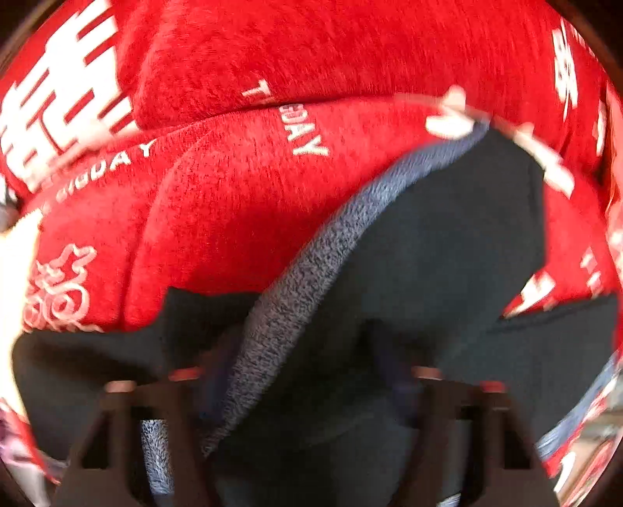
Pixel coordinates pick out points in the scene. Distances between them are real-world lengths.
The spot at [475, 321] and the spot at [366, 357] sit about seventy millimetres from each other.
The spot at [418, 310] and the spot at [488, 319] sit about fifty-three millimetres from each other.
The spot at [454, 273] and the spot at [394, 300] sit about forty-two millimetres from each other.
